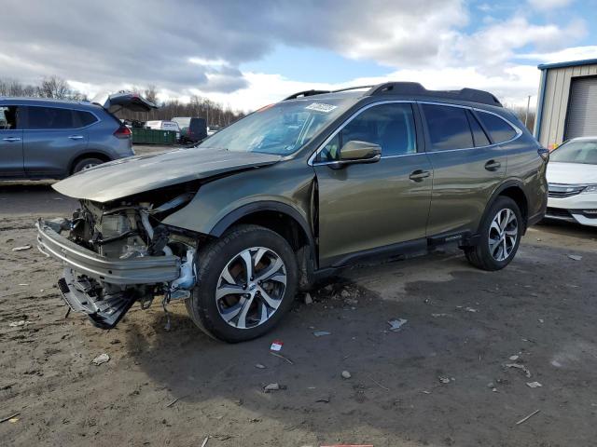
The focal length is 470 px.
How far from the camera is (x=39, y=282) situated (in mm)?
4523

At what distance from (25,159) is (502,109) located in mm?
8180

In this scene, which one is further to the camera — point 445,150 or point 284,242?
point 445,150

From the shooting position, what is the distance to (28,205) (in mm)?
8367

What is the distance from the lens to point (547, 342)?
364 cm

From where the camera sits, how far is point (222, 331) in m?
3.25

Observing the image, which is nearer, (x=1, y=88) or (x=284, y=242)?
(x=284, y=242)

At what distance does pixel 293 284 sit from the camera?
11.7 feet

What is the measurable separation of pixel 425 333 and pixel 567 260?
3518 mm

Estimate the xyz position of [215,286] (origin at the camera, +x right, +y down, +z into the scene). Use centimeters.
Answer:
(-55, 42, 314)

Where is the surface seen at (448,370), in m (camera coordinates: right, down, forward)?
(1.00, 0.98, 3.16)

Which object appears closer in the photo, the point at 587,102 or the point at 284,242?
the point at 284,242

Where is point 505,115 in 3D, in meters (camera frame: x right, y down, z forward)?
(2.41, -1.26, 5.52)

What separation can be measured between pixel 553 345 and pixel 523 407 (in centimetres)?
107

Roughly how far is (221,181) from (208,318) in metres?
0.93

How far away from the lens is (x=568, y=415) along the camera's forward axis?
105 inches

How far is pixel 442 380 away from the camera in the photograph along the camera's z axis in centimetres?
303

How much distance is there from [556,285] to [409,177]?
2248 millimetres

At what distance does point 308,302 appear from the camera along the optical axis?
4262mm

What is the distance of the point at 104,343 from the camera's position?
3404 millimetres

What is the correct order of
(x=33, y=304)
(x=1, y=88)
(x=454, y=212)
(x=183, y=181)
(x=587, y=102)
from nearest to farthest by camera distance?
(x=183, y=181)
(x=33, y=304)
(x=454, y=212)
(x=587, y=102)
(x=1, y=88)

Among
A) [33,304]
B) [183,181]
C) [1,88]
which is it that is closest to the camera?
[183,181]

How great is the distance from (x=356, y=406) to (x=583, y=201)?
642cm
